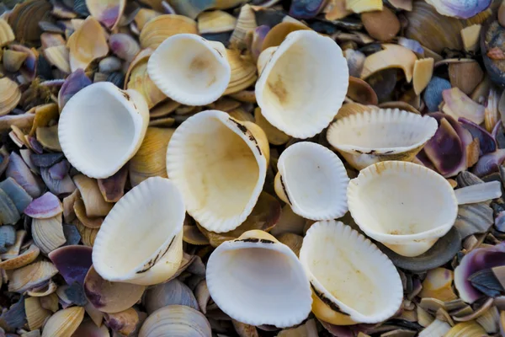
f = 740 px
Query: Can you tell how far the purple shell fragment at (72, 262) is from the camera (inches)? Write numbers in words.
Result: eight inches
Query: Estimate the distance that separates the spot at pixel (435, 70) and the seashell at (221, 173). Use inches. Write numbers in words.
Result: three inches
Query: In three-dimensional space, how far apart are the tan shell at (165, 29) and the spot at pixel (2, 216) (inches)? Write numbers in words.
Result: three inches
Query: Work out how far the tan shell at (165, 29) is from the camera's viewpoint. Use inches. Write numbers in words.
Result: nine inches
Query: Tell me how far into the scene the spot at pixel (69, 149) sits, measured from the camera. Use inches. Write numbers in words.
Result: nine inches
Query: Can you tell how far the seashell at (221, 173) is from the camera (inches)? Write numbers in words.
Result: nine inches
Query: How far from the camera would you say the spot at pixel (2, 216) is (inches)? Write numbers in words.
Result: eight inches
